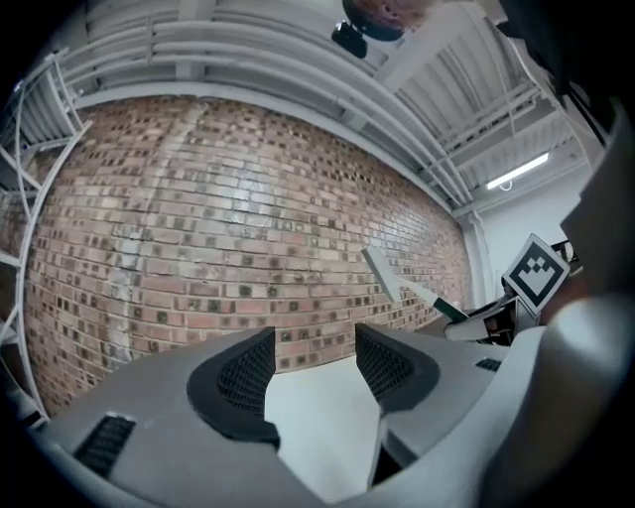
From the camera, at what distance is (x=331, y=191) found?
896 mm

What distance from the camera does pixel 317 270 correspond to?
2.316 ft

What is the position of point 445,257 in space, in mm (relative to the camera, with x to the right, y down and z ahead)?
(1778, 73, 1679)

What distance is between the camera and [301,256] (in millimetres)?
686

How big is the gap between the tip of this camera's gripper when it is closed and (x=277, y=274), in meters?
0.534

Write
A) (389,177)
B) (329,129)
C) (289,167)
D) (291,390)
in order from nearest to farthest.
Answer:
1. (291,390)
2. (289,167)
3. (329,129)
4. (389,177)

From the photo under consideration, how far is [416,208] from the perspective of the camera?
151.4cm

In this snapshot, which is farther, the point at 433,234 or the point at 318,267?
the point at 433,234

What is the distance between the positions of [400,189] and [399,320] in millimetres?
1327

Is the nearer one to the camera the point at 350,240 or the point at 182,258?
the point at 182,258

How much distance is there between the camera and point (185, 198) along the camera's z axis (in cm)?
49.5

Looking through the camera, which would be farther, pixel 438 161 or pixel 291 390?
pixel 438 161

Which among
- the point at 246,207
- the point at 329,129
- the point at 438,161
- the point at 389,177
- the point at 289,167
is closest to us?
the point at 246,207

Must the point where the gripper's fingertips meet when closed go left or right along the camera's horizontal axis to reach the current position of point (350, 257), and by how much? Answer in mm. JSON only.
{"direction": "right", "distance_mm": 184}

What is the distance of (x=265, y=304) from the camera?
0.561 meters

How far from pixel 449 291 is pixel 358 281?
1685mm

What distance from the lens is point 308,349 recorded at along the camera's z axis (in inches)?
23.14

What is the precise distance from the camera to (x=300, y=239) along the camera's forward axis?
0.705m

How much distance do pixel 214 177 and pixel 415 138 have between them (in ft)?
6.322

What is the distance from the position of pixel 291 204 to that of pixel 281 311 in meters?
0.505

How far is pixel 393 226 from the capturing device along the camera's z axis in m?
1.140

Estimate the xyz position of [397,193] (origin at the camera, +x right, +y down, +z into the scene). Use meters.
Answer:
(0.822, -0.593, 1.358)

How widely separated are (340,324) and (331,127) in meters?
1.606

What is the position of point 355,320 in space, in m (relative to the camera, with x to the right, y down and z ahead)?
(0.208, 0.366, 0.738)

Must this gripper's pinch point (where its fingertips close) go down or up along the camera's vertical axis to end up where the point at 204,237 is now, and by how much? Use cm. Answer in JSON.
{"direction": "up", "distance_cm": 11.1}

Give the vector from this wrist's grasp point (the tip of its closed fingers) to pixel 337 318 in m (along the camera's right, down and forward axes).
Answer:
(0.096, 0.275, 0.582)

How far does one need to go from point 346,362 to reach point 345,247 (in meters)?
0.594
